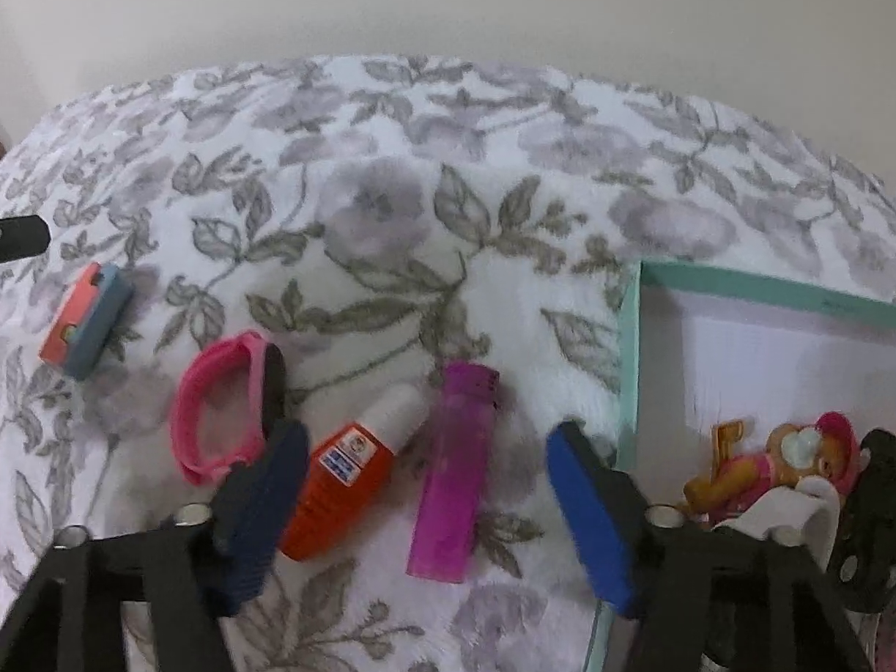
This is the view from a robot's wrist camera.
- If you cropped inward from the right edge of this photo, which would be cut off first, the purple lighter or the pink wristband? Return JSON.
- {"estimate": "the purple lighter"}
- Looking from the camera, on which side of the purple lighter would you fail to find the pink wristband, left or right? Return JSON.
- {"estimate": "right"}
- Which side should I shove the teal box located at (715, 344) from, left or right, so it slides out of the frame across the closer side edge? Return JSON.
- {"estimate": "left"}
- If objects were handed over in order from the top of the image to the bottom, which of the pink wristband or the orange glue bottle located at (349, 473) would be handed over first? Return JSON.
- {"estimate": "the pink wristband"}
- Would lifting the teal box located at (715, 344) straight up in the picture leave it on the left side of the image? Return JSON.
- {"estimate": "no"}
